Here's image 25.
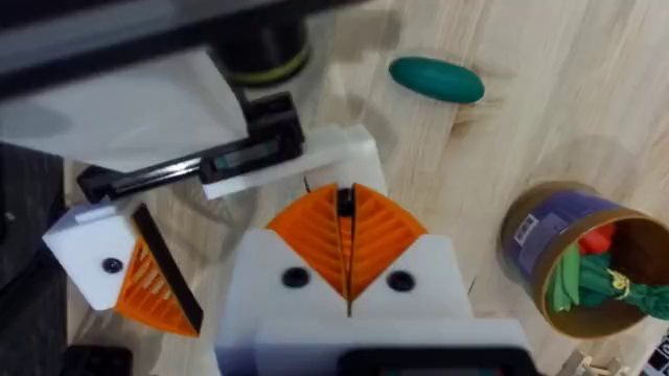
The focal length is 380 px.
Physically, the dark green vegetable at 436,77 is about 9.2 centimeters in length.
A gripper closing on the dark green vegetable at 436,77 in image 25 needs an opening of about 3.4 centimeters.
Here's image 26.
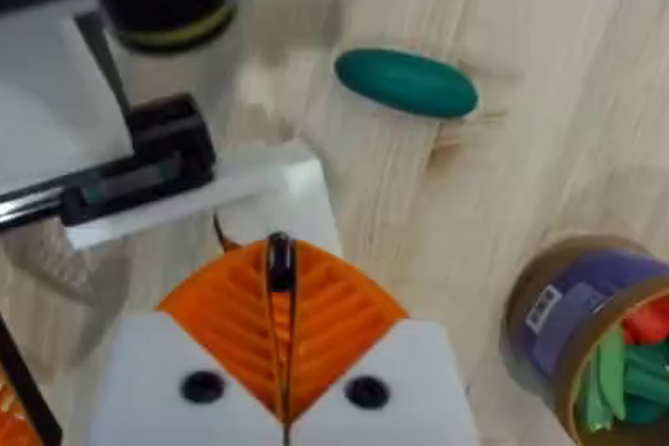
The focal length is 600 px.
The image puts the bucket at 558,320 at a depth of 38.4 centimeters.
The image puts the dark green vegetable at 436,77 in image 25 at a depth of 33.4 centimeters.
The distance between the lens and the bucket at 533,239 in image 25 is 37.3 centimeters.
